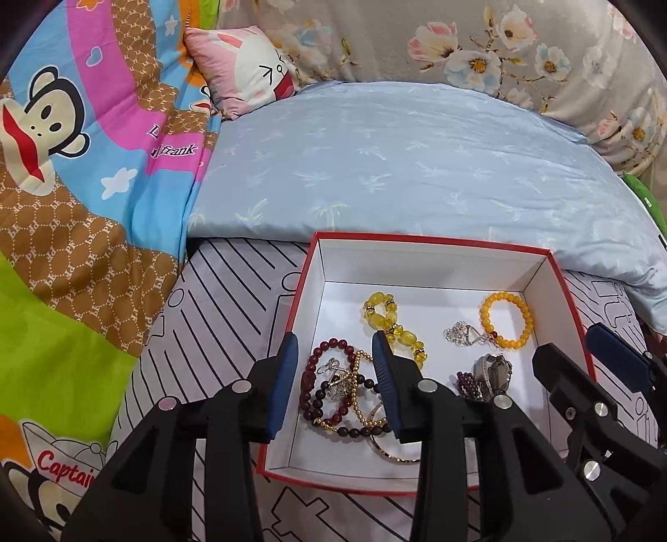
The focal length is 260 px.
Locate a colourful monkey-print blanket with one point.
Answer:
[83,166]

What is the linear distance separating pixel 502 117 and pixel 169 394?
99.8 centimetres

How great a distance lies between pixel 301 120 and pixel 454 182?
376mm

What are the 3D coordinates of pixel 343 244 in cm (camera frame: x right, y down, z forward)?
(0.8, -2.2, 21.8)

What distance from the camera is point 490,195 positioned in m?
0.291

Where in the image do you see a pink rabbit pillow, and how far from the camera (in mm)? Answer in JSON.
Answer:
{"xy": [246, 66], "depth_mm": 533}

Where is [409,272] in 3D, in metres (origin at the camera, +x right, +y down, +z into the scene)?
(0.070, 0.001, 0.231)

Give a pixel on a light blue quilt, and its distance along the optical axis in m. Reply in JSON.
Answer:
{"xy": [395, 166], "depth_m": 0.337}

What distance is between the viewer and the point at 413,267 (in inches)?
8.87

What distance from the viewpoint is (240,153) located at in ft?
1.335

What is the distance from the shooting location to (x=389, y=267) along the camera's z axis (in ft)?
0.754

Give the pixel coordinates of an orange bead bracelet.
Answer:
(506, 321)

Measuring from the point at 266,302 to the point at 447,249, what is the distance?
176mm

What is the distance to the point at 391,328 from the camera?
8.21 inches

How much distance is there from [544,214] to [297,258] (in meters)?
0.340

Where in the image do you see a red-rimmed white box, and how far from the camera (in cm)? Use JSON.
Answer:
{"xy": [433, 241], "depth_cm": 20.3}

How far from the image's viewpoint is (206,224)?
0.288 metres

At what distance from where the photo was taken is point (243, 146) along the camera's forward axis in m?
0.428

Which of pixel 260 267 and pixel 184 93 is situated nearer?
pixel 260 267

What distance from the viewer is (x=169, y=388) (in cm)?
18.3

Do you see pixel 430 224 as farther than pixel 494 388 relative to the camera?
Yes

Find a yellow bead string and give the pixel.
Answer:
(381, 310)

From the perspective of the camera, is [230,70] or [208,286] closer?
[208,286]
